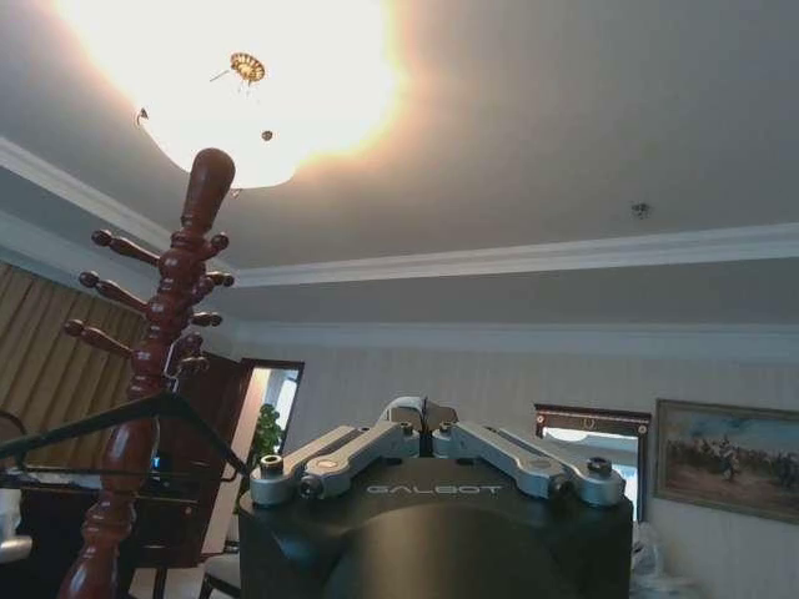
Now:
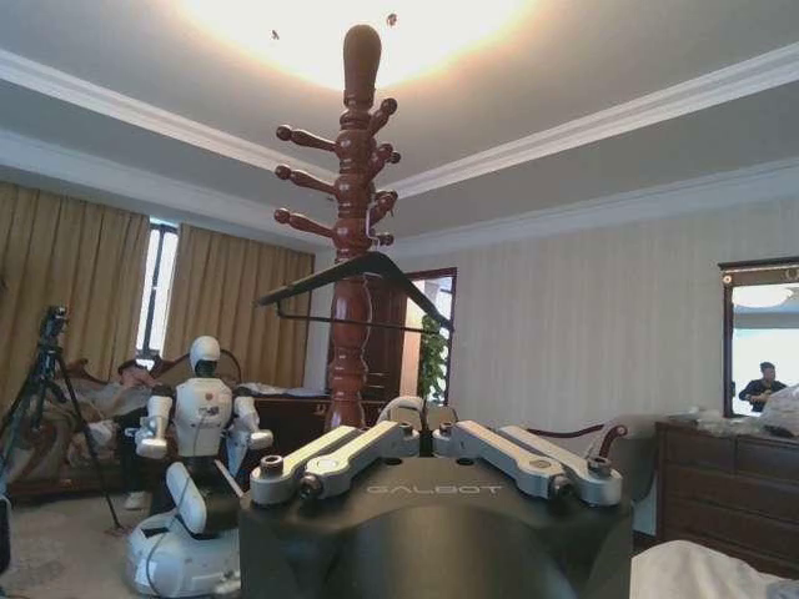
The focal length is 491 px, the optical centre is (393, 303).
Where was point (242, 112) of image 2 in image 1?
[101, 164]
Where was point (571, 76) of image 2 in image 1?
[431, 217]
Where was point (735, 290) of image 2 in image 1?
[545, 429]
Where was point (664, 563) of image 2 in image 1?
out of view
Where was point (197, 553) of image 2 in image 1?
out of view
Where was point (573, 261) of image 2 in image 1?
[414, 376]
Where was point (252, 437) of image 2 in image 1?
[3, 545]
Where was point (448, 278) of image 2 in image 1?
[294, 371]
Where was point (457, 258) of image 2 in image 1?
[305, 354]
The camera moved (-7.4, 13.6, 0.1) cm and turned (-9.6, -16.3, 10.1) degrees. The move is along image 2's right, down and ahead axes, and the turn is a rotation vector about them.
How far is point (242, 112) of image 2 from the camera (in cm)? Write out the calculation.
Same point in image 1: (101, 164)
Lens distortion: small
With the camera's turn undone = (101, 164) rotated by (9.6, 16.3, -10.1) degrees = (232, 133)
Shift in y = 133 - 112 = 21 px
Pixels from centre = 133 - 303 = -170 px
Depth = (focal length * move down - pixels from centre * move ahead) / shift = (491 * 13.6 - (-170) * 0.1) / 21 = (6677.6 - (-17)) / 21 = 6694.6 / 21 = 318.8 cm
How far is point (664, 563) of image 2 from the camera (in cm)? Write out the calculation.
Same point in image 1: out of view, so can't triangulate
Depth: about 126.8 cm
